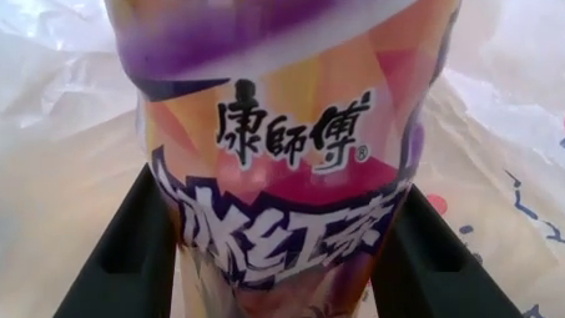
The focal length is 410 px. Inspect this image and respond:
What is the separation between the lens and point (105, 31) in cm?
13.8

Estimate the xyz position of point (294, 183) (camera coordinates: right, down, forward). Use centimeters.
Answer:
(0.2, 0.4, 7.1)

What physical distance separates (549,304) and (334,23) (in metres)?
0.210

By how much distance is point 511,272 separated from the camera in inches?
8.72

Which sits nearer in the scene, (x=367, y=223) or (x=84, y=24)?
(x=367, y=223)

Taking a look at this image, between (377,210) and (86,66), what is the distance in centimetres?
12.0

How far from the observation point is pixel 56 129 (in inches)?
6.17

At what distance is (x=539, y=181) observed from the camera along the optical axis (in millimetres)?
201

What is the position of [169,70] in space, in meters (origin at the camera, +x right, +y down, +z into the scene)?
(-0.018, -0.014, 0.063)

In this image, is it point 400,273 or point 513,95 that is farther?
point 513,95

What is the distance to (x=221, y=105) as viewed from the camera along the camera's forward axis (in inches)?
2.52

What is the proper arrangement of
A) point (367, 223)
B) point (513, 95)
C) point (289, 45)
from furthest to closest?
1. point (513, 95)
2. point (367, 223)
3. point (289, 45)

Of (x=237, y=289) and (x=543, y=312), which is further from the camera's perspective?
(x=543, y=312)

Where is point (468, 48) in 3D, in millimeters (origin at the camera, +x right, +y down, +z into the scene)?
(72, -43, 169)

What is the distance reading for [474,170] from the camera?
226 mm

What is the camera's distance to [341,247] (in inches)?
3.27

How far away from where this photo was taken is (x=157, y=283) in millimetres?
78

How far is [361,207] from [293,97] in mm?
27

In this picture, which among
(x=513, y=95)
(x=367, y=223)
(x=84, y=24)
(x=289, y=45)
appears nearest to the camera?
(x=289, y=45)

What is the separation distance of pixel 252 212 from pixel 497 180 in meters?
0.188

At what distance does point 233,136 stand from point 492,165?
0.609 feet

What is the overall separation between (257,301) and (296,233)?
0.021 m

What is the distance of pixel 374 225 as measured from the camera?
84 millimetres
